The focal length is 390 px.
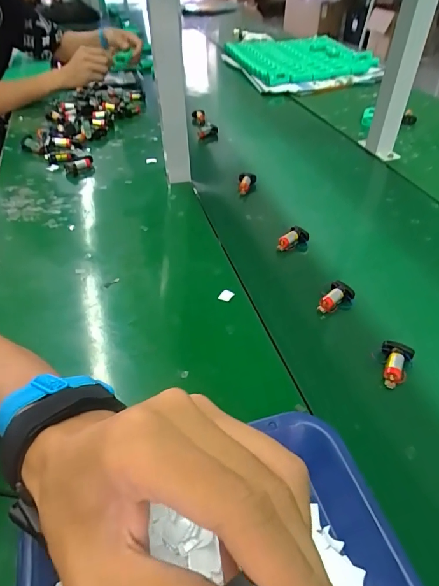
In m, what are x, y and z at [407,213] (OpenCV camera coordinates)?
(0.316, -0.134, 0.647)

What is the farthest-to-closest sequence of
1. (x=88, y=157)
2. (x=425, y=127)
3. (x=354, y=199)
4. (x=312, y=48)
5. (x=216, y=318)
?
(x=312, y=48), (x=425, y=127), (x=88, y=157), (x=354, y=199), (x=216, y=318)

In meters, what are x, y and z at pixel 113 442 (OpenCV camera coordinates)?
(-0.034, 0.048, 0.125)

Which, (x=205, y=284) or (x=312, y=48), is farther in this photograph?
(x=312, y=48)

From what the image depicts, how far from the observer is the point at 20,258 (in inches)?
21.41

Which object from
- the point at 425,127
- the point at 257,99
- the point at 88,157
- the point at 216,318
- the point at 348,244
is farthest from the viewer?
the point at 257,99

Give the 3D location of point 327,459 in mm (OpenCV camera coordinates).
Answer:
(90, 139, 321)

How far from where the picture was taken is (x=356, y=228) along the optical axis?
0.621 meters

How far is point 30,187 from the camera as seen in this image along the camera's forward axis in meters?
0.692

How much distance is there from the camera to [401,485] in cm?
49.6

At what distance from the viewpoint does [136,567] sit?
0.129 metres

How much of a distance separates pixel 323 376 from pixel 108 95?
0.897 metres

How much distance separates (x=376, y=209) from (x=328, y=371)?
0.308 meters

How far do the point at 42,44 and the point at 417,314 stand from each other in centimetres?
136.4

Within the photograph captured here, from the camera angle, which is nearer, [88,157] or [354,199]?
[354,199]

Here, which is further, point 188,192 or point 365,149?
point 365,149

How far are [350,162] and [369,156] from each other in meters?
0.061

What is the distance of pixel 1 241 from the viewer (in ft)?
1.867

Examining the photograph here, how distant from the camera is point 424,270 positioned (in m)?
0.550

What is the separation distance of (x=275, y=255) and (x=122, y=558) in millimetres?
495

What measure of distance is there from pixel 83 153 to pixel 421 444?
768 millimetres

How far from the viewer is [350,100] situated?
1.051 metres

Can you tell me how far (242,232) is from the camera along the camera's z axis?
63.2cm
